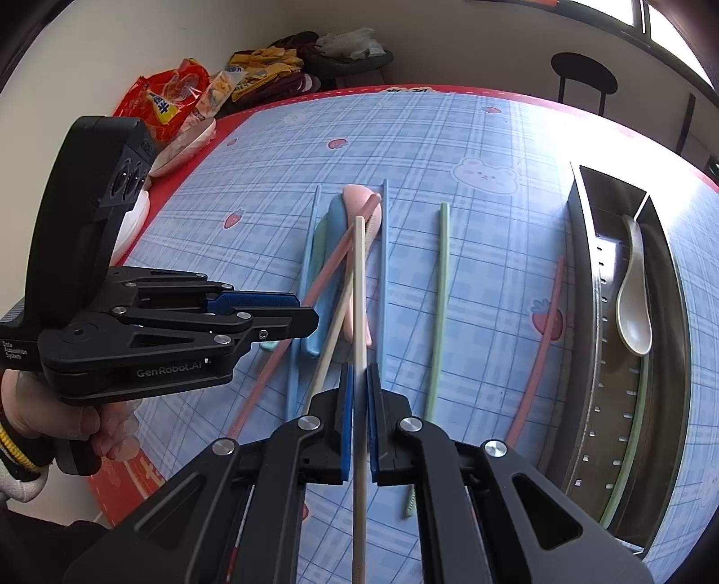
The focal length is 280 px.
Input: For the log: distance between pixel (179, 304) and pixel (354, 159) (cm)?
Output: 23.9 cm
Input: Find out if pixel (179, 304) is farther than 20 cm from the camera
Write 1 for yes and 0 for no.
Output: 0
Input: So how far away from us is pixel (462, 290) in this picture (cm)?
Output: 17.8 cm
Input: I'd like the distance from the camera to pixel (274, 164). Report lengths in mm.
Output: 329 mm
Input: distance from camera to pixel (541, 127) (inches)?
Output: 9.8 in
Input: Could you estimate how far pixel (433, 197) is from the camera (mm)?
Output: 226 mm
